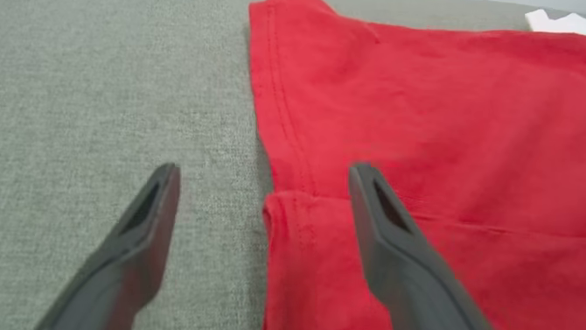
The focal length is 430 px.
[request] Could you figure out which of pixel (108,287) and pixel (346,157) is farther away?
1) pixel (108,287) 2) pixel (346,157)
[reply] 2
[request] Estimate the distance from the camera to pixel (488,192).
1) 5 in 2) 8 in
[reply] 2
[request] What is the distance between pixel (246,273) and pixel (575,220), measured point to point?
1) 2 in 2) 6 in 3) 4 in
[reply] 2
[request] distance from camera to pixel (295,136)?
1) 16 in 2) 8 in
[reply] 2
[request] Which lies at the greater depth: pixel (246,273) or pixel (575,220)?
1) pixel (575,220) 2) pixel (246,273)
[reply] 1
[request] Camera-to-pixel (404,182) range?
1) 5 in 2) 8 in 3) 3 in
[reply] 2
[request] Calculate the distance from pixel (488,192) to pixel (295,136).
1) 2 in 2) 4 in 3) 7 in 4) 13 in
[reply] 2
[request] How far would I have to move to get from pixel (404,182) to pixel (346,157) in a straight line?
1) 4 in 2) 2 in 3) 1 in
[reply] 3
